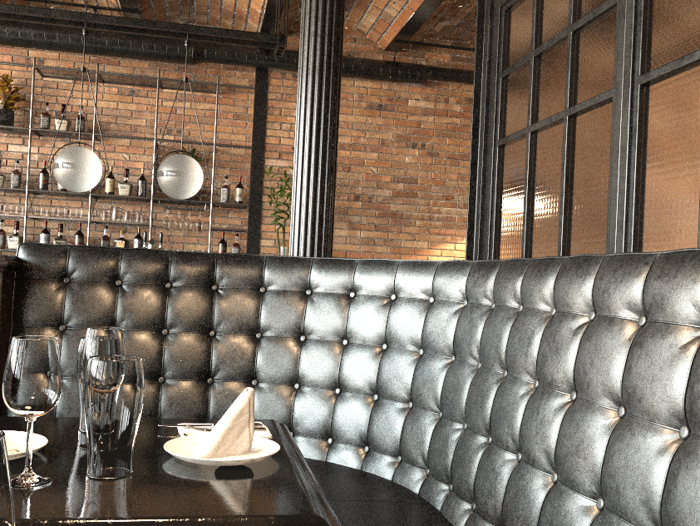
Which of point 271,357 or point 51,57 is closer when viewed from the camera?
point 271,357

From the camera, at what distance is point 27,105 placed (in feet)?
23.7

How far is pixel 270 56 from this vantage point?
7036 mm

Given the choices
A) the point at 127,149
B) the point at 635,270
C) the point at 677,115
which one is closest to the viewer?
the point at 635,270

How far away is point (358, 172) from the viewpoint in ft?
24.5

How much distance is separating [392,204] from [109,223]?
2.85 metres

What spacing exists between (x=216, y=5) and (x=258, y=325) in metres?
5.15

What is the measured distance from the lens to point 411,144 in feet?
24.8

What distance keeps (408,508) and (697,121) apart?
4.27 ft

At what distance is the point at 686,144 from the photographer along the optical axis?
2.00 m

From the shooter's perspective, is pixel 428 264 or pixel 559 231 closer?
pixel 428 264

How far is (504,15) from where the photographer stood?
3.28 metres

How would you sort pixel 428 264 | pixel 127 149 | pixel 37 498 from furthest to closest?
pixel 127 149, pixel 428 264, pixel 37 498

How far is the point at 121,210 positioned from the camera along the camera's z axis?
7.22m

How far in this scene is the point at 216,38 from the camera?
5.70 meters

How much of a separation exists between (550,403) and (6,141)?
22.6 ft

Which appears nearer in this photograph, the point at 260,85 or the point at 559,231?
the point at 559,231

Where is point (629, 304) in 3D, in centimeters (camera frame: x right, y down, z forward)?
(54, 8, 141)

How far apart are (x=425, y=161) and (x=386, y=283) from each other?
5180 millimetres

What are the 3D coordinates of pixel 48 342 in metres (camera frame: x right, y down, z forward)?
(-0.50, 0.13, 1.22)

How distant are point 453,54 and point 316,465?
19.9 feet

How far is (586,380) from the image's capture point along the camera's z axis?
4.85 feet

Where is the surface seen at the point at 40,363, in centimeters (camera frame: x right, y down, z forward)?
(-51, 16, 121)
